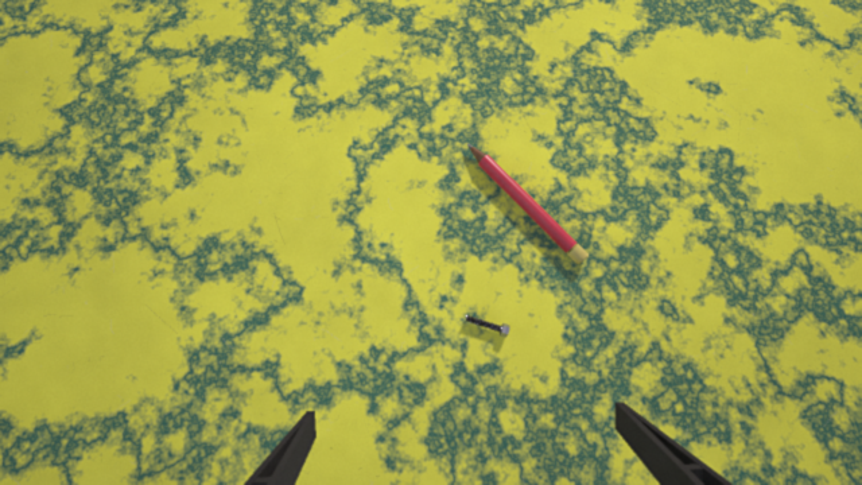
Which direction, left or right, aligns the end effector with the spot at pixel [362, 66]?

left

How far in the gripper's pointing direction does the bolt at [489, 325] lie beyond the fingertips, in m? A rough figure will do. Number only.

0.10

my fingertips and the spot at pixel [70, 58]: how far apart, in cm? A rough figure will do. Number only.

33

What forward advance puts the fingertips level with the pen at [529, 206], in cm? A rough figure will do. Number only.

12

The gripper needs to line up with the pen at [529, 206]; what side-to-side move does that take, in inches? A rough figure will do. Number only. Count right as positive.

+2

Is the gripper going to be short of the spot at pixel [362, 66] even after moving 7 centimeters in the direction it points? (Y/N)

Y

